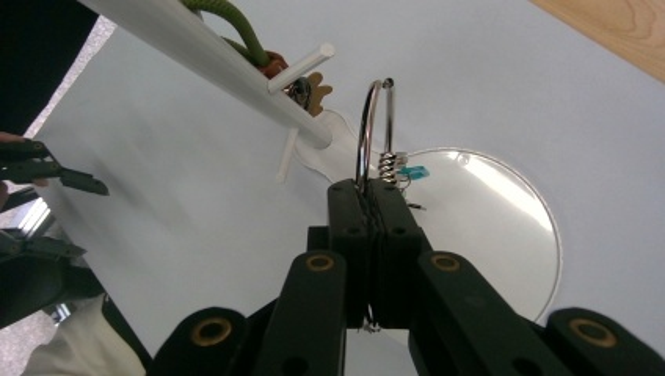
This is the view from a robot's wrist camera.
**Between pixel (545, 221) and the white peg located at (301, 68), what's the distance? No need to be exact.**
Approximately 0.22 m

**farther from camera: the white peg located at (301, 68) or pixel (394, 292)?**
The white peg located at (301, 68)

**Please report the distance between the lens and pixel (303, 171). No need to be exact.**
Approximately 0.33 m

**is pixel (545, 221) closer than 0.13 m to the camera**
No

**Tell me whether pixel (240, 129) is closer to the camera than pixel (592, 290).**
No

**Of pixel (71, 268) and pixel (149, 212), which is a longer way from the camera?**
Pixel (71, 268)

